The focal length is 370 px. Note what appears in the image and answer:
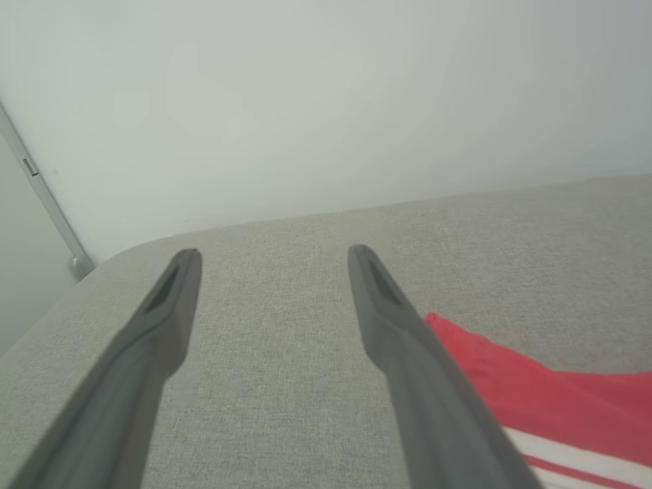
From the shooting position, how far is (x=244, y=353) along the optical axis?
0.272 meters

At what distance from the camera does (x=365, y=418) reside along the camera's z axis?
216 millimetres

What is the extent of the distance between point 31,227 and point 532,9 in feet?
3.056

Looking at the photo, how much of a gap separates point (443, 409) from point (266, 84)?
0.587m

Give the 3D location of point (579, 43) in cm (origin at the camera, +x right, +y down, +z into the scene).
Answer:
(33.8, -26.8, 49.5)

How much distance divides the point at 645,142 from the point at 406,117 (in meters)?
0.347

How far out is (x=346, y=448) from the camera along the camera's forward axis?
0.664 ft

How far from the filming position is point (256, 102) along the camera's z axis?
58.4cm

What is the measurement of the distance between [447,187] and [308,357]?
460 mm

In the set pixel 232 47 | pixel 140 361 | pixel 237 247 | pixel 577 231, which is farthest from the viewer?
pixel 232 47

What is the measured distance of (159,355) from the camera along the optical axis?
0.078 metres

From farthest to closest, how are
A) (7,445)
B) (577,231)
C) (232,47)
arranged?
(232,47) > (577,231) > (7,445)

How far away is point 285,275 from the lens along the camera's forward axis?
13.85 inches

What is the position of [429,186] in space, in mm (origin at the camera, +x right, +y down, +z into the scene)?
(173, -99, 630)

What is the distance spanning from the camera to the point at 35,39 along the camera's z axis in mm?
562

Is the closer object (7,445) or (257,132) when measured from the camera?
(7,445)

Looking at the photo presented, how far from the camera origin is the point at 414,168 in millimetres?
616

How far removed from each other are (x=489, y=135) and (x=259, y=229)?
38.0 centimetres

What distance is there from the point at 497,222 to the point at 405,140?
0.893 ft

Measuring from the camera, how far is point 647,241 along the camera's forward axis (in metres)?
0.298

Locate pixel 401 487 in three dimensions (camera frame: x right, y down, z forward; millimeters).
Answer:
(37, 118, 183)

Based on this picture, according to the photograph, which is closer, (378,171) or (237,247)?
(237,247)

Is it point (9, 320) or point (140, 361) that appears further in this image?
point (9, 320)
